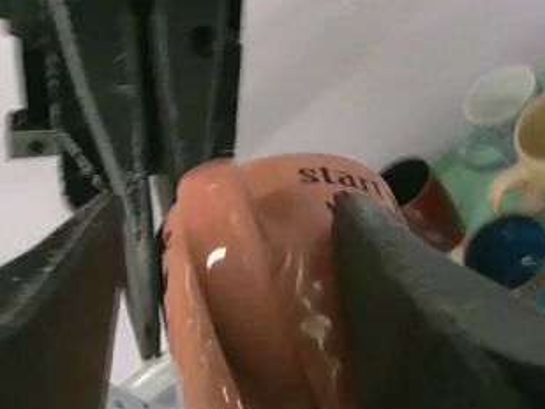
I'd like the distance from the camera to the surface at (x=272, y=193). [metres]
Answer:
About 0.145 metres.
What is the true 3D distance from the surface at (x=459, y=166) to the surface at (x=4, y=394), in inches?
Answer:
Straight line: 27.8 inches.
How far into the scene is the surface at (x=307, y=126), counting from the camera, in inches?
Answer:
The camera is 29.9 inches from the surface at (x=307, y=126).
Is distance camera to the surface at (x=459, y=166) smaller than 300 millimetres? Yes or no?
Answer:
no
